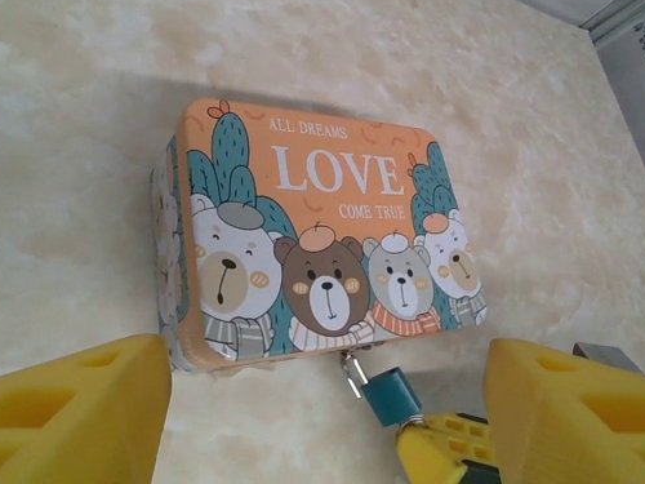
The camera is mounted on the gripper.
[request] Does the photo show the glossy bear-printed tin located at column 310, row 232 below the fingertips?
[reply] no
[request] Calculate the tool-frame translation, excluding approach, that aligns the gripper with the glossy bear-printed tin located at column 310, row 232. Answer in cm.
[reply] left 1 and down 6
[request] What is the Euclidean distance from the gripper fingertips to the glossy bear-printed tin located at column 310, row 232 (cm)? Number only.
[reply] 16
